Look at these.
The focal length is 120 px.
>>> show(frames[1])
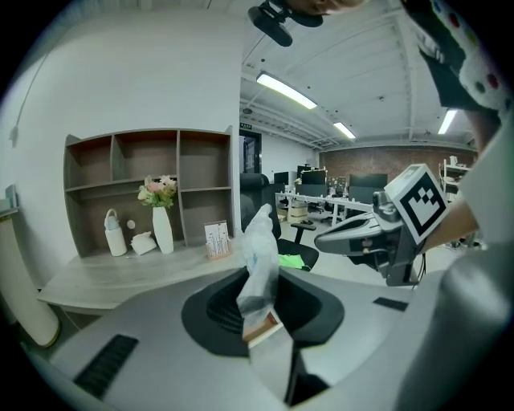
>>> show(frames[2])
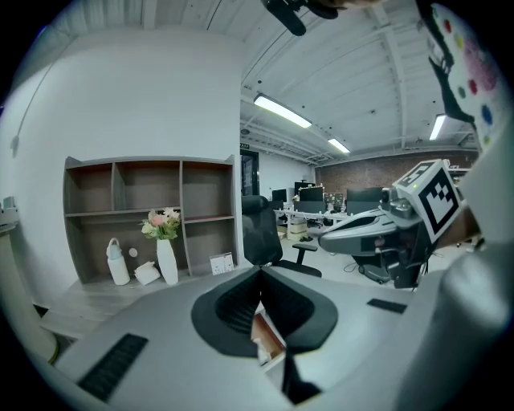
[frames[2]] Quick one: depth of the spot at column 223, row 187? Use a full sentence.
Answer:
The camera sees the spot at column 223, row 187 at a depth of 0.70 meters.
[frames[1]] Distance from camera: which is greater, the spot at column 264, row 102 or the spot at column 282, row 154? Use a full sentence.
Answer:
Of the spot at column 264, row 102 and the spot at column 282, row 154, the more distant from the viewpoint is the spot at column 282, row 154.
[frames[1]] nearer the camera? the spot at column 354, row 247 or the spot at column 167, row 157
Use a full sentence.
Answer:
Between the spot at column 354, row 247 and the spot at column 167, row 157, the one closer to the camera is the spot at column 354, row 247.
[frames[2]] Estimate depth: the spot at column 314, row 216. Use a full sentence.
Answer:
From the lens, the spot at column 314, row 216 is about 2.30 meters away.
